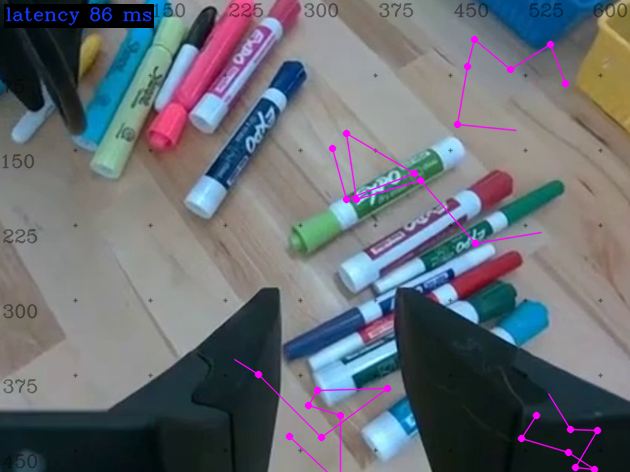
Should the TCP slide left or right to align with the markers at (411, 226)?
right
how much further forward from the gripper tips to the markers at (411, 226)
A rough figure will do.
166 mm
